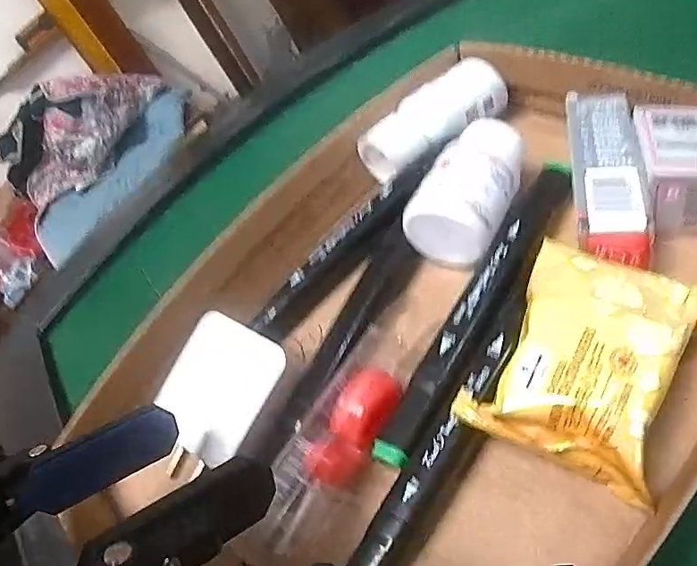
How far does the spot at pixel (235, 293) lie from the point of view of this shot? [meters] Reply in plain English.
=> The spot at pixel (235, 293) is at a depth of 0.242 meters.
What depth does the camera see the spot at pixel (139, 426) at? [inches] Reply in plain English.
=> In camera coordinates, the spot at pixel (139, 426) has a depth of 6.3 inches.
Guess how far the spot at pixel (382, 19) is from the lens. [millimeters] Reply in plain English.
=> The range from the camera to the spot at pixel (382, 19) is 409 millimeters.
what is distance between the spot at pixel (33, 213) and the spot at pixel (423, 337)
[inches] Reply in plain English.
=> The distance separating the spot at pixel (33, 213) and the spot at pixel (423, 337) is roughly 61.0 inches.
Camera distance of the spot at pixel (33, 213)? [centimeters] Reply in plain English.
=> The camera is separated from the spot at pixel (33, 213) by 140.2 centimeters.
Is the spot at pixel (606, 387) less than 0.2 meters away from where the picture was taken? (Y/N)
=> Y
